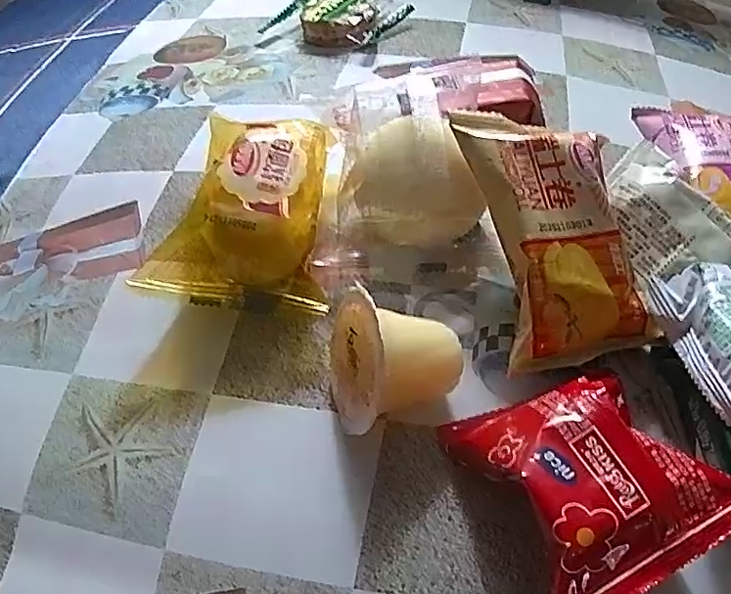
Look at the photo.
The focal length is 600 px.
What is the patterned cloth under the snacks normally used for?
It is normally used to cover and protect a table.

What's the z-distance of the yellow packet at pixel [254, 213] from the camera?
~223 mm

Are the camera and the table at pixel [274, 512] less than 100 mm apart?
no

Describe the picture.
Several small wrapped snacks and a jelly cup lie on a checked surface printed with starfish.

what depth is the jelly cup at pixel [396, 360] at
~184 mm

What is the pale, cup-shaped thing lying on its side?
It looks like a small sealed jelly or pudding cup.

Depth to the purple packet at pixel [714, 169], please.
~237 mm

